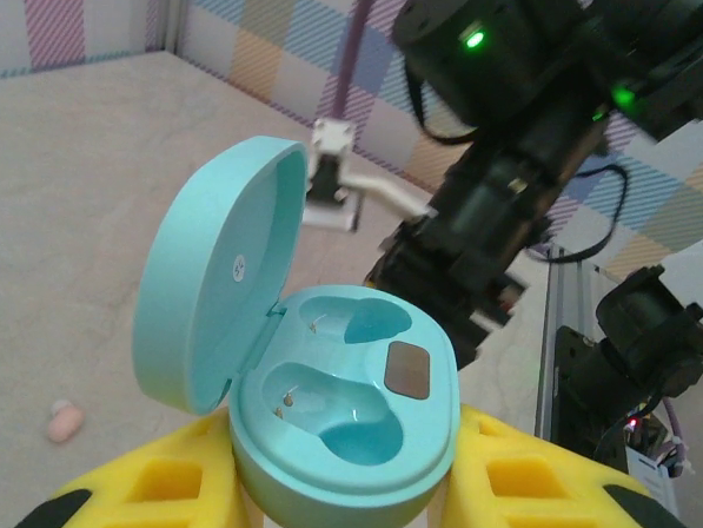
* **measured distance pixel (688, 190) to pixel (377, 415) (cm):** 73
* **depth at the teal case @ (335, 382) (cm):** 8
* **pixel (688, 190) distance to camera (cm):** 63
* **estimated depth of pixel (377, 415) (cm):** 8
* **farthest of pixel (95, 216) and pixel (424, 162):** pixel (424, 162)
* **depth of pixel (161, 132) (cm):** 58
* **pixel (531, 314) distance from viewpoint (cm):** 57
